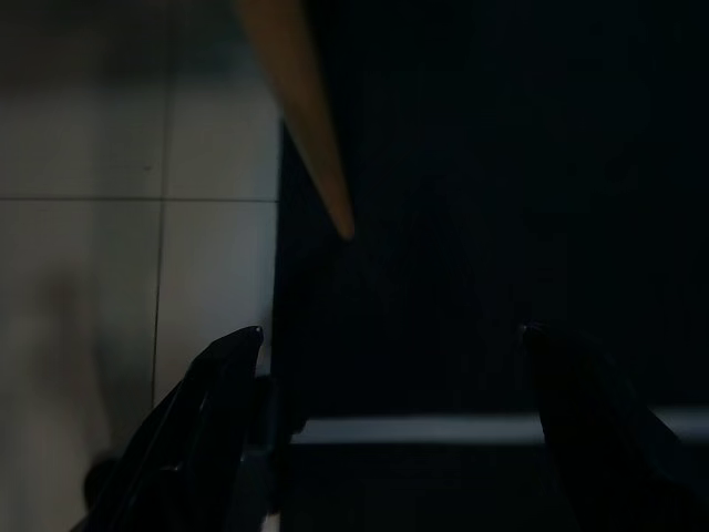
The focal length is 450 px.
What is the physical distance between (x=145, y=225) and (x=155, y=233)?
0.067ft

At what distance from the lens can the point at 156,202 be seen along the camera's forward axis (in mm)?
674

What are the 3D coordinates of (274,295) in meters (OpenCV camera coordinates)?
(-0.116, 0.050, 0.644)

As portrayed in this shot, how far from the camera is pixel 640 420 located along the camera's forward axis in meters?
0.071

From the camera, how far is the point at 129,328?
63.1cm

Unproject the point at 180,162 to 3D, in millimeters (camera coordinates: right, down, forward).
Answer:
(-269, -151, 689)

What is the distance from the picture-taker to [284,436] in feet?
1.987

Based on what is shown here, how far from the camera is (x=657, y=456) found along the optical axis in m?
0.065

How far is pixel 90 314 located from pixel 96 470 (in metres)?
0.211

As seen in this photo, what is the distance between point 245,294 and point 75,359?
0.249 metres

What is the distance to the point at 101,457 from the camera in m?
0.605

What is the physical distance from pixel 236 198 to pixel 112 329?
25.5 centimetres

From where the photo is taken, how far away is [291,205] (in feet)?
2.185

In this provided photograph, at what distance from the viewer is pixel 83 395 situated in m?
0.614

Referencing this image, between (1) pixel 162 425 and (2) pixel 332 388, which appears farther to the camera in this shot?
(2) pixel 332 388

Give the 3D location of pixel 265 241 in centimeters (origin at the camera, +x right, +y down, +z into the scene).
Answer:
(-13.1, -2.8, 65.8)

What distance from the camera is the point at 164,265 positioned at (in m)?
0.649

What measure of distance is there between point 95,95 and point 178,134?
0.648ft

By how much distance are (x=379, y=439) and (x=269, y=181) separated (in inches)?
15.88
